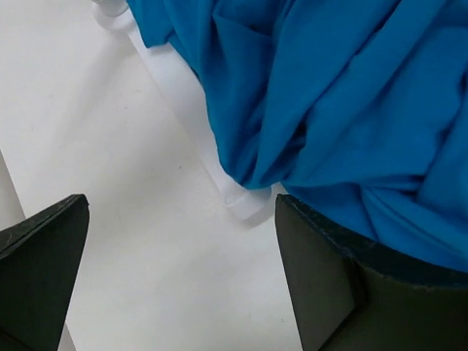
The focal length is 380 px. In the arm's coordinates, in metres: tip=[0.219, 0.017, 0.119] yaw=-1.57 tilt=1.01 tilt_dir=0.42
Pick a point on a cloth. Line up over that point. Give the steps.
Cloth: pixel (341, 44)
Spot straight below the gripper: (243, 192)
Gap right in the image ~ 0.051 m
Gap up in the image ~ 0.066 m
Image right, in the arm's axes = (cos(yaw), sin(yaw)) = (cos(-1.57), sin(-1.57)) = (0.001, -1.000)
Image up, in the arm's axes = (-sin(yaw), cos(yaw)) = (1.000, 0.001)
Move = gap right * image right + gap up * image up = 0.051 * (0.001, -1.000) + 0.066 * (1.000, 0.001) = (0.066, -0.051) m
New position = tip + move = (0.219, 0.017) + (0.066, -0.051) = (0.285, -0.034) m
Length of the move = sqrt(0.066**2 + (-0.051)**2) = 0.083 m
Lined up before moving (within 0.02 m)? 0.083 >= 0.02, so no
